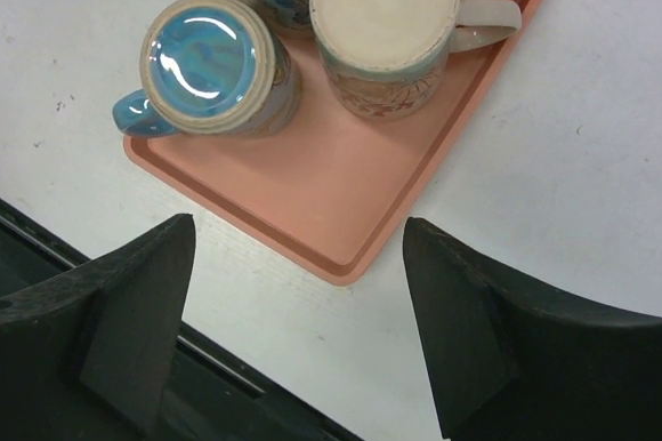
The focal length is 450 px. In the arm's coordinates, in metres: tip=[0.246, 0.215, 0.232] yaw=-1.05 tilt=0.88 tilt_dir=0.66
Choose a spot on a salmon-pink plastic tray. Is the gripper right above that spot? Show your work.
Salmon-pink plastic tray: at (323, 190)
Going straight down, the gripper lands at: (345, 195)
Offset right in the image ≈ -0.018 m
Offset up in the image ≈ 0.003 m
Image right, in the arm's axes = (cos(yaw), sin(yaw)) = (cos(-1.05), sin(-1.05)) = (0.498, -0.867)
Image up, in the arm's axes = (-sin(yaw), cos(yaw)) = (0.867, 0.498)
Move = offset right * image right + offset up * image up = -0.018 * (0.498, -0.867) + 0.003 * (0.867, 0.498) = (-0.006, 0.017) m
Goal = tip + move = (0.246, 0.215) + (-0.006, 0.017) = (0.240, 0.232) m
Length of the move = sqrt((-0.006)^2 + 0.017^2) = 0.018 m
Lined up (within 0.02 m)? 0.018 < 0.02, so yes
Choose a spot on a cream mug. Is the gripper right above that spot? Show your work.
Cream mug: at (392, 13)
Going straight down, the gripper lands at: (345, 195)
Offset right in the image ≈ 0.032 m
Offset up in the image ≈ 0.097 m
Image right, in the arm's axes = (cos(yaw), sin(yaw)) = (cos(-1.05), sin(-1.05)) = (0.498, -0.867)
Image up, in the arm's axes = (-sin(yaw), cos(yaw)) = (0.867, 0.498)
Move = offset right * image right + offset up * image up = 0.032 * (0.498, -0.867) + 0.097 * (0.867, 0.498) = (0.100, 0.021) m
Goal = tip + move = (0.246, 0.215) + (0.100, 0.021) = (0.346, 0.236) m
Length of the move = sqrt(0.100^2 + 0.021^2) = 0.102 m
Lined up (within 0.02 m)? 0.102 >= 0.02, so no
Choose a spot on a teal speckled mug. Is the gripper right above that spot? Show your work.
Teal speckled mug: at (219, 75)
Going straight down, the gripper lands at: (345, 195)
Offset right in the image ≈ -0.066 m
Offset up in the image ≈ 0.074 m
Image right, in the arm's axes = (cos(yaw), sin(yaw)) = (cos(-1.05), sin(-1.05)) = (0.498, -0.867)
Image up, in the arm's axes = (-sin(yaw), cos(yaw)) = (0.867, 0.498)
Move = offset right * image right + offset up * image up = -0.066 * (0.498, -0.867) + 0.074 * (0.867, 0.498) = (0.031, 0.094) m
Goal = tip + move = (0.246, 0.215) + (0.031, 0.094) = (0.277, 0.309) m
Length of the move = sqrt(0.031^2 + 0.094^2) = 0.099 m
Lined up (within 0.02 m)? 0.099 >= 0.02, so no
